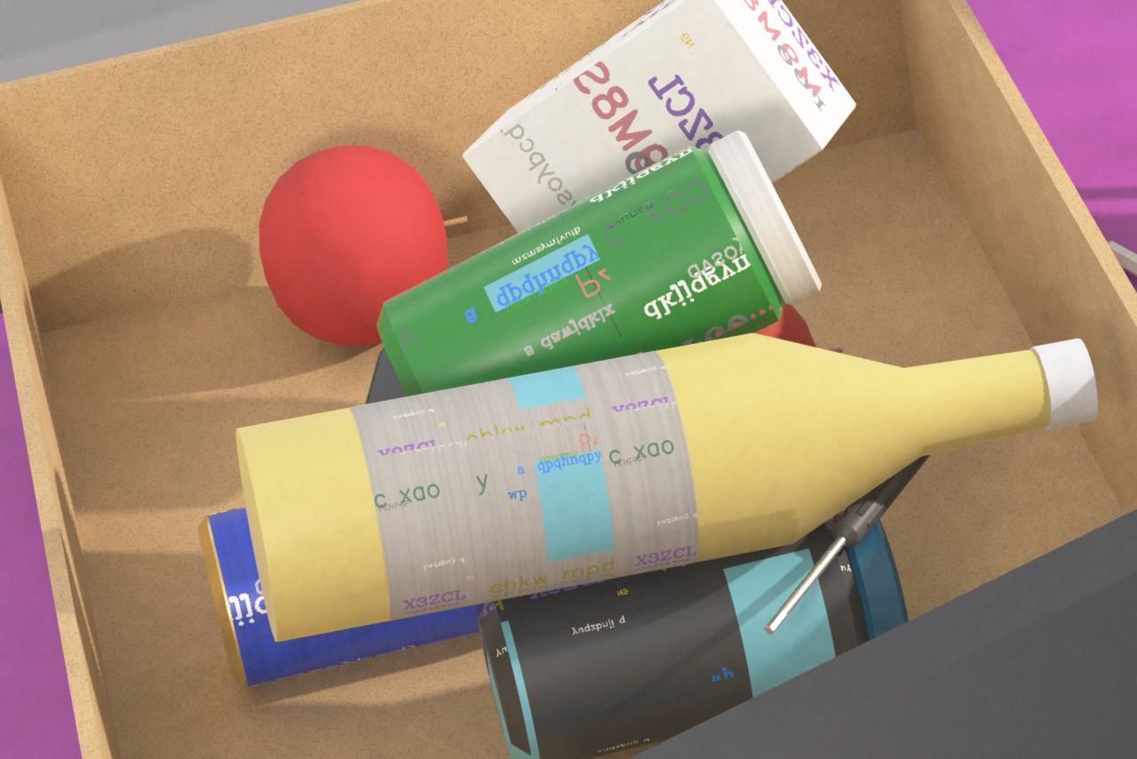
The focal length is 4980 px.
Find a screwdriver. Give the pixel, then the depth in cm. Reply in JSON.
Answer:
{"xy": [851, 531], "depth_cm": 176.6}

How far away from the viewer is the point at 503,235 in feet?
6.992

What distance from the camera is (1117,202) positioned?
207.8 centimetres

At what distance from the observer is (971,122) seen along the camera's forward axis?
2011 mm

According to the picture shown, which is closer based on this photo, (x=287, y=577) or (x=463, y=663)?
(x=287, y=577)

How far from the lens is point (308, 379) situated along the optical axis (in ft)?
6.743

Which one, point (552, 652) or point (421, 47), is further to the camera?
point (421, 47)

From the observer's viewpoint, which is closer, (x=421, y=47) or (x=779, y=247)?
(x=779, y=247)

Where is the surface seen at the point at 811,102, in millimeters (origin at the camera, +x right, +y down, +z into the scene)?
(93, -105, 1896)

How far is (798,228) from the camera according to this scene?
2096 mm

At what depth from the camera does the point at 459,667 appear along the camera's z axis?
186.2cm

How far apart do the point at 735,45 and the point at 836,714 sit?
2.650 feet

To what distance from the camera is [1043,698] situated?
1119 mm

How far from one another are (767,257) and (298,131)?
1.183 ft

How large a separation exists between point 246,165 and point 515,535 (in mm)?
425

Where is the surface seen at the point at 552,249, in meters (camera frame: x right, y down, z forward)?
(-0.006, -0.047, 1.800)

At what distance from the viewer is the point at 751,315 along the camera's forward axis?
1804 mm

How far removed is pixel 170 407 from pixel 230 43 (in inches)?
6.05

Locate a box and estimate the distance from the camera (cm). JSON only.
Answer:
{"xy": [663, 105], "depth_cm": 188.9}
